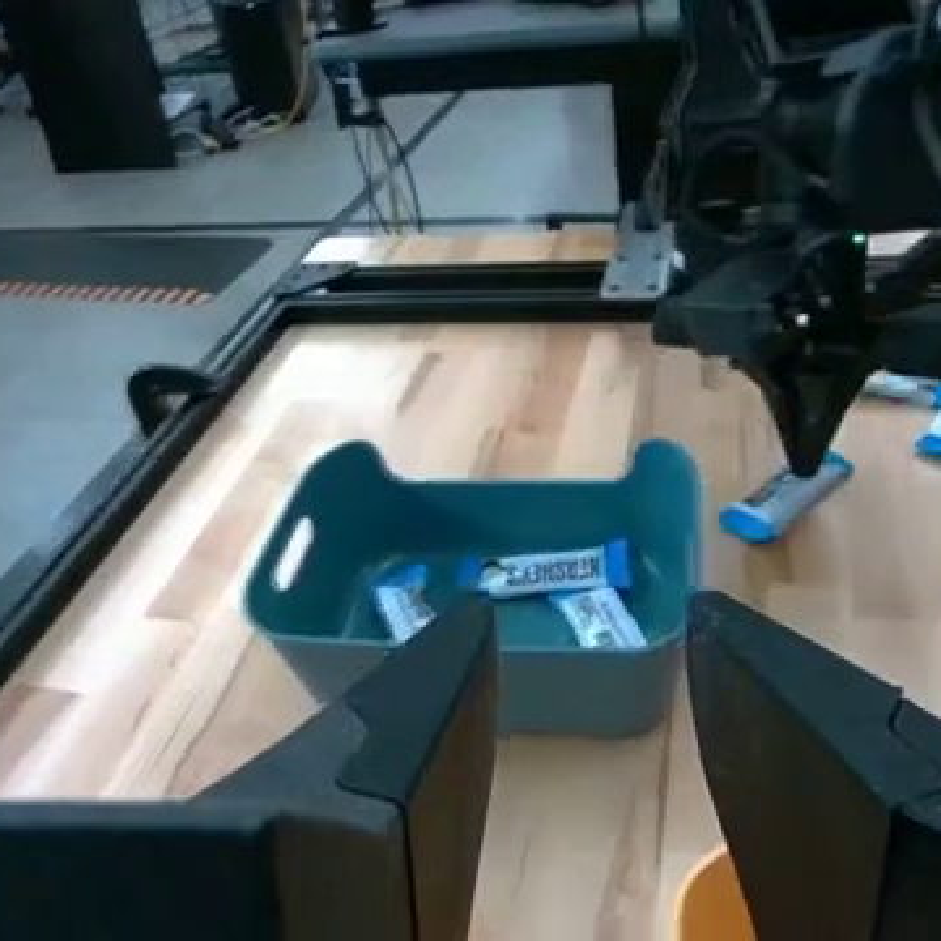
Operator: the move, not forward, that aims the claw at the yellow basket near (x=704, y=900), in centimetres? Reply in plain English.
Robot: Correction is 4.7 centimetres to the right and 15.6 centimetres down.
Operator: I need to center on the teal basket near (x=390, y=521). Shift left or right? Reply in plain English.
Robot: Pretty sure it's left.
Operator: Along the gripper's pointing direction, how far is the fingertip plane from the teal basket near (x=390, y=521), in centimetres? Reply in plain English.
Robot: 34.7 centimetres forward.
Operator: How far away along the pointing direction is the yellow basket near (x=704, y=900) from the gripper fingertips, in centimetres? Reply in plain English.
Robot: 10.4 centimetres or so.
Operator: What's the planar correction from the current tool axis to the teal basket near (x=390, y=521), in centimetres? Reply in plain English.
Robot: The sideways and vertical offset from the gripper's axis to the teal basket near (x=390, y=521) is 8.3 centimetres to the left and 13.2 centimetres down.
